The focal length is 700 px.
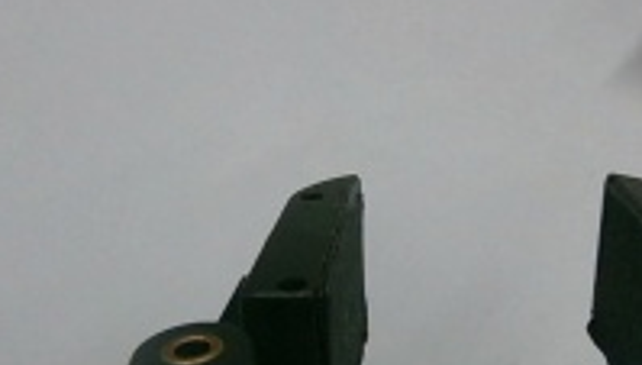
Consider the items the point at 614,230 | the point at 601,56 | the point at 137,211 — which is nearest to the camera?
the point at 614,230

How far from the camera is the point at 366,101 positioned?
22.6 centimetres

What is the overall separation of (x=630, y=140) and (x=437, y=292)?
0.09 m

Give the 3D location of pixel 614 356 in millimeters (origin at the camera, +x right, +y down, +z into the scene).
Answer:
(45, 27, 100)

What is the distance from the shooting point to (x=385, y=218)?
7.62 inches

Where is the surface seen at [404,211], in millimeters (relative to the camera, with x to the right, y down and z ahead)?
(24, 8, 195)

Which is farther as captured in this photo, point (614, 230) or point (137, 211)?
point (137, 211)

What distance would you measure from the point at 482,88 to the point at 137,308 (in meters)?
0.13

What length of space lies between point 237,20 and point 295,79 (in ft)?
0.12

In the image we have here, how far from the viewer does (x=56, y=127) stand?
217mm

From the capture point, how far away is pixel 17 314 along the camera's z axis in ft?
0.57

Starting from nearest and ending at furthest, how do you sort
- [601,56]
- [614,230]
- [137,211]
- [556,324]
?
[614,230], [556,324], [137,211], [601,56]

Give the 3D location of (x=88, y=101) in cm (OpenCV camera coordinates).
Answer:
(-6.7, -2.3, 22.5)

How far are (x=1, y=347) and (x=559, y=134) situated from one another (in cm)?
16.4

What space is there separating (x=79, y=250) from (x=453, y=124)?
0.11 meters

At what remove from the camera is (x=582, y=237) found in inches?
7.41

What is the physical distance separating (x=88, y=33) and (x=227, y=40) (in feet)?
0.14

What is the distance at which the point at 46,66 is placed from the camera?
236mm

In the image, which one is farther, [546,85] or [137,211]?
[546,85]

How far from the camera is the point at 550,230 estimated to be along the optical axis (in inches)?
7.48

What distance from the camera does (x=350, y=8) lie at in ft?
0.85

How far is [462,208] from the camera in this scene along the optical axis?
19.6cm

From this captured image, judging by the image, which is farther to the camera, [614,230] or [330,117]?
[330,117]
